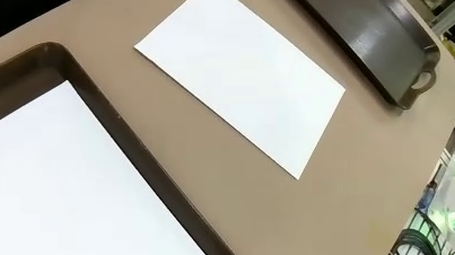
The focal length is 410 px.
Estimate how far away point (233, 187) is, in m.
0.53
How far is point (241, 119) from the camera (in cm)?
57.0
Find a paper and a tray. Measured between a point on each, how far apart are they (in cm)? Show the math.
Paper: at (215, 46), depth ≈ 59.5 cm
Tray: at (357, 8), depth ≈ 77.1 cm
Offset in the image plane ≈ 34.2 cm
Depth offset = 77.1 - 59.5 = 17.6 cm
Distance = √(offset in the image plane² + depth offset²) = √(34.2² + 17.6²) = 38.5 cm
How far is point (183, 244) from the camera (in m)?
0.48
